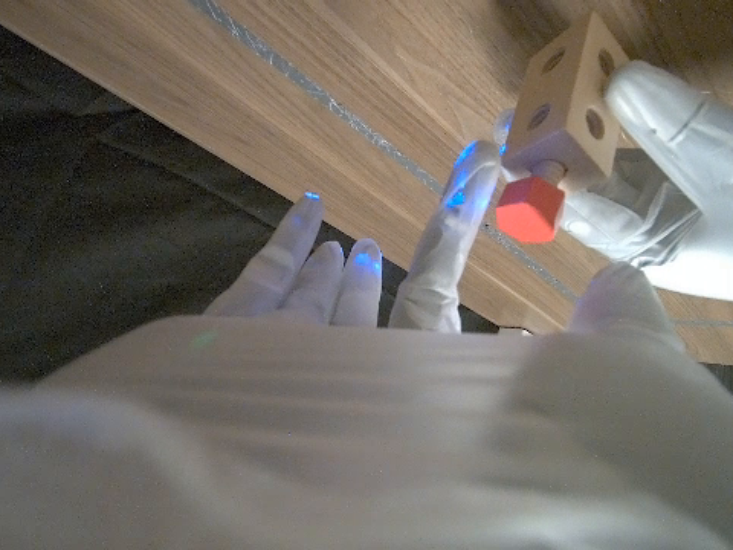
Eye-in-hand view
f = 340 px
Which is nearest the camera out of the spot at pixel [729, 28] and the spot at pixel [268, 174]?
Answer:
the spot at pixel [729, 28]
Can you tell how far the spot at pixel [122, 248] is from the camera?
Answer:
roughly 46.6 cm
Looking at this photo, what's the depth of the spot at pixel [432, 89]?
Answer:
roughly 29.8 cm
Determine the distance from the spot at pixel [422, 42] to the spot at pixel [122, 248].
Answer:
roughly 44.4 cm
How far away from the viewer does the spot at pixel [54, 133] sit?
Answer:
roughly 43.9 cm
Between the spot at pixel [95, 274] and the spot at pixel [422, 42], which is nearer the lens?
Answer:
the spot at pixel [422, 42]
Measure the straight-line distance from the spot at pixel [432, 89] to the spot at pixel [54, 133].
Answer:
roughly 47.4 cm
